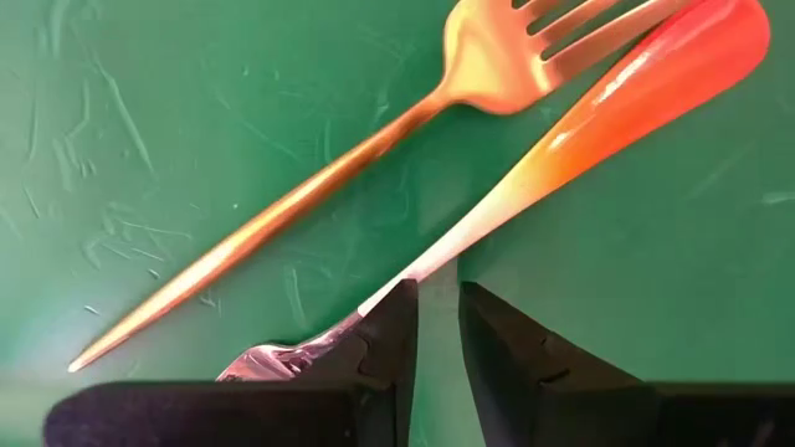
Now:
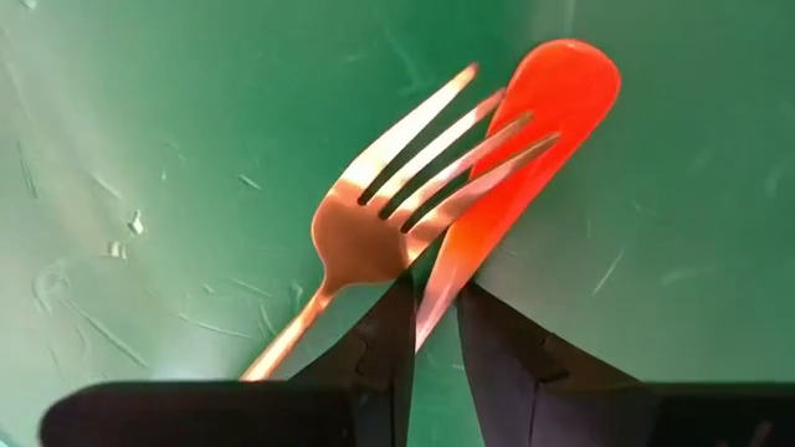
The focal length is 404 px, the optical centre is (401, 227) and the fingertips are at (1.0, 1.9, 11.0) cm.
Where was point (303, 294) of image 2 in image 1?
[389, 111]
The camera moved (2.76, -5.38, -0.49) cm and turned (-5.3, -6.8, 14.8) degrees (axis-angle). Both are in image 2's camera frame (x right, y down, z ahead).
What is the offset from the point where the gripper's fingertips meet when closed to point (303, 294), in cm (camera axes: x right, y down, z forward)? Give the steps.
Same point in image 1: (389, 111)
Lens distortion: small
With the camera's turn undone = (389, 111) rotated by (5.3, 6.8, -14.8) degrees = (402, 71)
Shift in y = 71 - 294 = -223 px
Pixels from centre = 71 - 227 = -156 px
Depth = (focal length * move down - pixels from centre * move ahead) / shift = (404 * (-5.38) - (-156) * (-0.49)) / (-223) = (-2173.52 - 76.44) / (-223) = -2249.96 / (-223) = 10.1 cm
Right of the camera = (x - centre x) * depth / focal length = (303 - 401) * 10.1 / 404 = -2.4 cm
Down from the camera = (y - centre y) * depth / focal length = (294 - 227) * 10.1 / 404 = 1.7 cm
From the fingertips = (right, down, depth) - fingertips = (-2.4, 1.7, 10.1) - (1.0, 1.9, 11.0) = (-3.4, -0.2, -0.9) cm
If I closed now, would that point be between the fingertips? maybe
